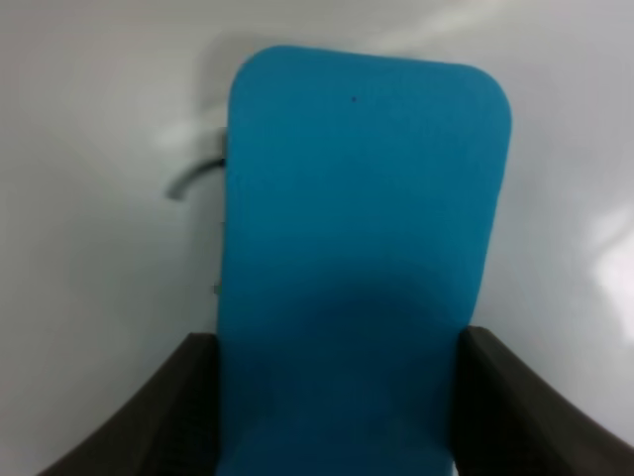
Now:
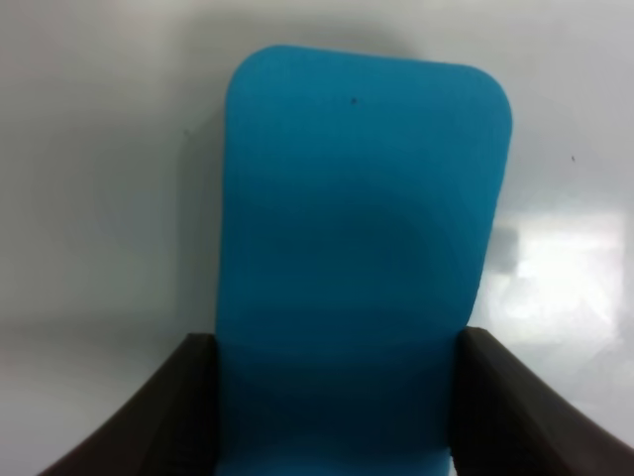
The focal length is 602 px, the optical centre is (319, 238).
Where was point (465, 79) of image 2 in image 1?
moved
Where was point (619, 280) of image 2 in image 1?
out of view
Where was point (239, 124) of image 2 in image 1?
moved
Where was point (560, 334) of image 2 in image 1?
out of view
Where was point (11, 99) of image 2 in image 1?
out of view
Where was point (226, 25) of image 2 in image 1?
out of view
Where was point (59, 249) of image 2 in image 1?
out of view
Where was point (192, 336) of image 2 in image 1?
on the gripper
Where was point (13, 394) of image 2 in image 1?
out of view
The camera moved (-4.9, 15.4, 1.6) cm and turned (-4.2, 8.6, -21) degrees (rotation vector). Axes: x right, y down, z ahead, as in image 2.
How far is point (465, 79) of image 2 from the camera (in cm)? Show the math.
Same point in image 1: it moved, so can't triangulate
Depth ≈ 10.1 cm
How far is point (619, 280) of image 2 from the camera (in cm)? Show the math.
Same point in image 1: out of view, so can't triangulate
Depth ≈ 14.5 cm
